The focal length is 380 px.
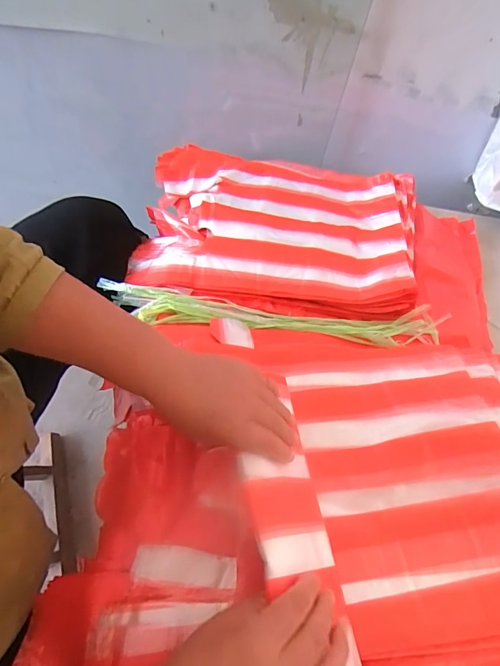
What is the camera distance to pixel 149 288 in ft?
1.819

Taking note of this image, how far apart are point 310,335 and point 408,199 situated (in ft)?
1.179

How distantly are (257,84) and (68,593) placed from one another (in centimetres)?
87.2

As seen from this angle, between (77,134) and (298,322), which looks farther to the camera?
(77,134)

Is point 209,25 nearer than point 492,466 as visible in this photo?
No

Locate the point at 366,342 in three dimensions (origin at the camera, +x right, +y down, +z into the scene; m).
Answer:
(0.174, 0.013, 0.542)

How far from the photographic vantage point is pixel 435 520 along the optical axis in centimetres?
40.2

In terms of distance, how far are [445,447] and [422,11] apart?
663mm

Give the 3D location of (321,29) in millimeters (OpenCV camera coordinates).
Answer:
(120, -500, 584)

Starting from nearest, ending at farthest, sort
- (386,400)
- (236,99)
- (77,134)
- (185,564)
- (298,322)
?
(185,564) < (386,400) < (298,322) < (236,99) < (77,134)

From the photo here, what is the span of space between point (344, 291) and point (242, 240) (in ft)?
0.587

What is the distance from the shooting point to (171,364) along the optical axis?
0.372 m

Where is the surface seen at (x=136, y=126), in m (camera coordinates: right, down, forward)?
(-0.249, -0.463, 0.828)

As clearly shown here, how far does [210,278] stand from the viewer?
1.858ft

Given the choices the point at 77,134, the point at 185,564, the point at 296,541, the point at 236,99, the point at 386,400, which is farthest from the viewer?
the point at 77,134

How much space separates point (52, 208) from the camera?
22.58 inches

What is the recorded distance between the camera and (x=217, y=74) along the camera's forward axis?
74.9cm

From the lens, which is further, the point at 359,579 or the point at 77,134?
the point at 77,134

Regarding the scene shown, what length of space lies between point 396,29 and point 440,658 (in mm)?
839

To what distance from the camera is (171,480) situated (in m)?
0.422

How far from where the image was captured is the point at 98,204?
61.3cm

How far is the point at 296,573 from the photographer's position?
12.56 inches

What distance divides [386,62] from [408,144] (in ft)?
0.663
